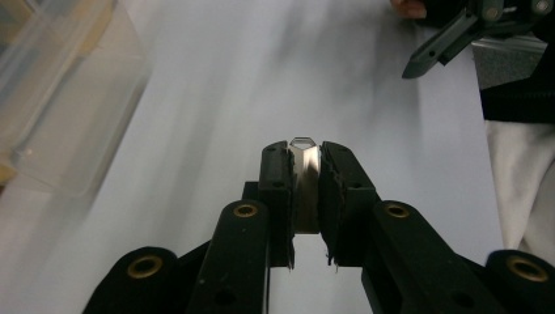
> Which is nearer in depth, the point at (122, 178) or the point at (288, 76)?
point at (122, 178)
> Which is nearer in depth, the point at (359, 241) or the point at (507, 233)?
point at (359, 241)
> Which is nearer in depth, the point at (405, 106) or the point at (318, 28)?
point at (405, 106)
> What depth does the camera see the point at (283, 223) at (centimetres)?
7.8
